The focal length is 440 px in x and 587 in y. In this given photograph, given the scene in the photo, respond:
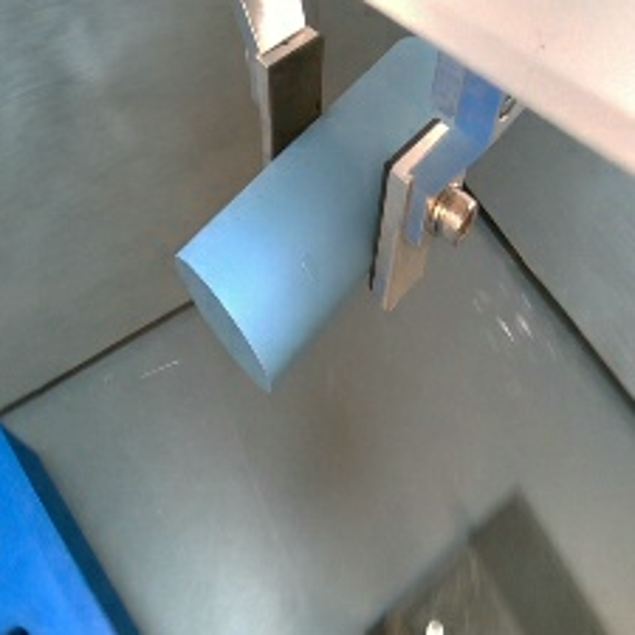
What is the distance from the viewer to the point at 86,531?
0.897 feet

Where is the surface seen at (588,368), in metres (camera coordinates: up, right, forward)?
(-0.028, 0.202, 0.331)

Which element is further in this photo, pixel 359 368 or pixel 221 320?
pixel 359 368

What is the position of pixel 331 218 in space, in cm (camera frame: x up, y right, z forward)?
(2.2, 0.4, 13.0)

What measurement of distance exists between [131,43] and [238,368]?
0.181 metres

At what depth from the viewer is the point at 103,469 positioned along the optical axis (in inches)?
11.39

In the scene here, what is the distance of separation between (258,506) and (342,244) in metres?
0.191

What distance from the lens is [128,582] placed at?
263 mm

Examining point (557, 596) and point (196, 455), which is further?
point (196, 455)

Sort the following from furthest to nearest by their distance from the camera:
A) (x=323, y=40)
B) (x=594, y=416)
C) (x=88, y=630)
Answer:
(x=594, y=416)
(x=88, y=630)
(x=323, y=40)

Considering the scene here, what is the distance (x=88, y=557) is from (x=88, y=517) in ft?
0.097

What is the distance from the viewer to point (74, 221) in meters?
0.296

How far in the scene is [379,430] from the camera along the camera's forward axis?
30.7 centimetres

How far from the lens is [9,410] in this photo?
0.995 ft

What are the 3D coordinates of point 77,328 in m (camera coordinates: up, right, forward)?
(-0.006, -0.169, 0.307)

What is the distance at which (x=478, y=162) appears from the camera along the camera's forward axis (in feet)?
1.260

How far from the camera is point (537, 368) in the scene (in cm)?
33.0

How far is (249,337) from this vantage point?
0.119 meters

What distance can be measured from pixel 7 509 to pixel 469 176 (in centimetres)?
37.8

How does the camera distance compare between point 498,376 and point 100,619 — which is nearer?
point 100,619

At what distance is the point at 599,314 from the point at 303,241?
291 millimetres

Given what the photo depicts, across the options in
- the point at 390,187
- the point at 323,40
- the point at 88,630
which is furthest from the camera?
the point at 88,630

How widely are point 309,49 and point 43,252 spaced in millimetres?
238
